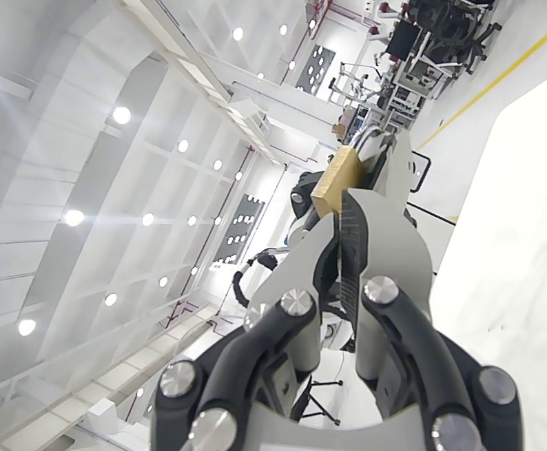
Estimate how far from the lens pixel [193, 228] is. Answer in a sentence.
Looking through the camera, pixel [193, 228] is about 6.26 m away.
Camera-to-pixel [10, 60] range? Answer in a sentence.
From the lens, pixel [10, 60] is about 2.79 m away.
Pixel [275, 419] vs pixel [80, 121]: is the first one farther from the camera?
no
I'm checking: pixel [453, 126] further than 2 m from the camera?
yes
I'd like to know the distance between pixel [10, 60] and pixel [275, 419]. Answer in a sentence.
Taking depth into account, pixel [10, 60] and pixel [275, 419] are 3.74 m apart.
I'd like the distance from the camera to pixel [255, 357]. Answer in a sentence.
The distance between the lens and pixel [255, 357] is 0.08 m.
From where this photo was taken, how far away is pixel [72, 339]? Answer in a sentence.
The depth of pixel [72, 339] is 4.54 m.
